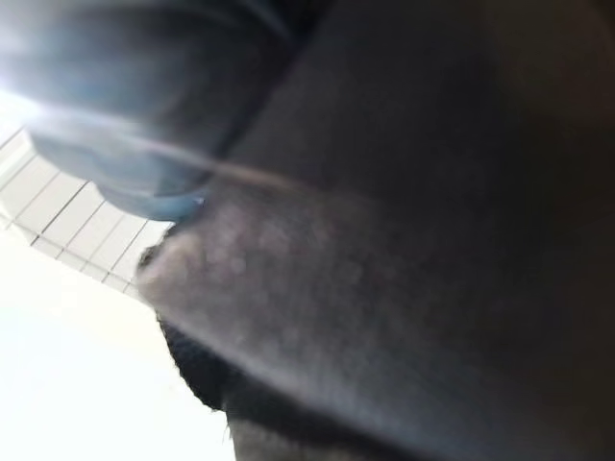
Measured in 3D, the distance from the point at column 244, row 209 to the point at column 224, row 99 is 22 mm.
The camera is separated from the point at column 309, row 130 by 64 mm.
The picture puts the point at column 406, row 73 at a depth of 63 mm.
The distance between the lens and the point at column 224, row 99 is 59 mm.
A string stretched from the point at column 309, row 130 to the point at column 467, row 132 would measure 32 mm.
